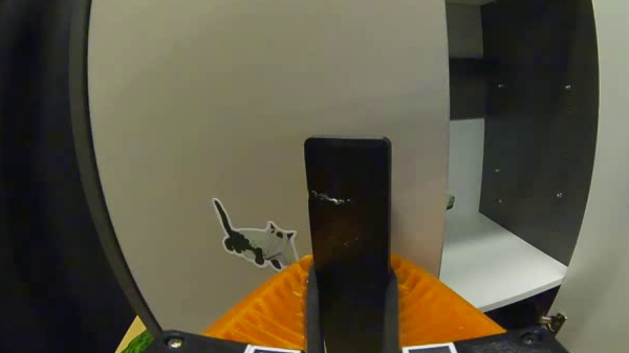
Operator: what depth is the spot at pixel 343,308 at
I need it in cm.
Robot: ~13.4 centimeters
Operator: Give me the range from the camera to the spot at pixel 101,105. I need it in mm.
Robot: ~215 millimeters
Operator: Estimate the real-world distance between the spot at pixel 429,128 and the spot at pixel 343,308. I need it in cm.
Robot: ~9.6 centimeters
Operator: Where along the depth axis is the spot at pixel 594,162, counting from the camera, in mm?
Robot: ~293 millimeters
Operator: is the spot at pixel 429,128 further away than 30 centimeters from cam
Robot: no
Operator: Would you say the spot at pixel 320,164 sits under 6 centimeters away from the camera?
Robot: no
